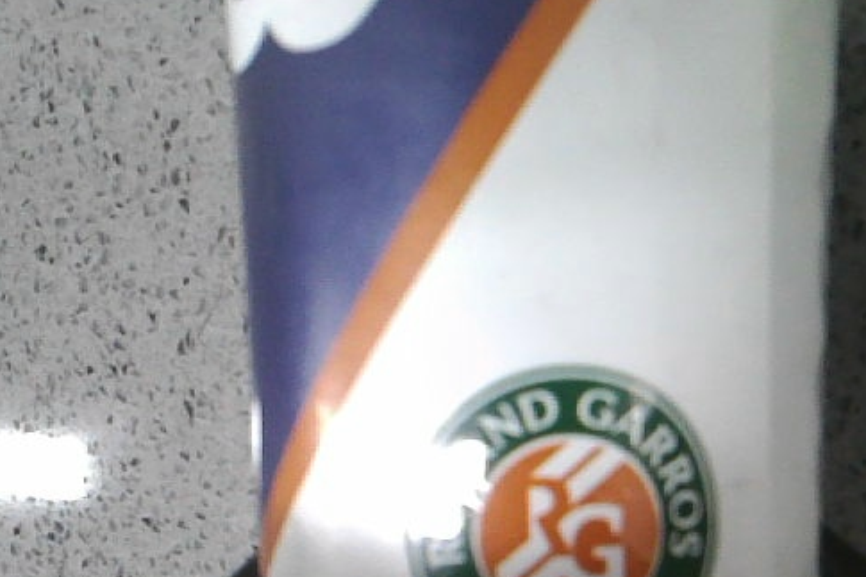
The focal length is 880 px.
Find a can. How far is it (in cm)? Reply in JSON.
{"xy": [536, 165], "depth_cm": 7.4}
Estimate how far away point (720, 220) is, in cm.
7.6
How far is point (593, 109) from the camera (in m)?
0.08
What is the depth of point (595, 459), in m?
0.08
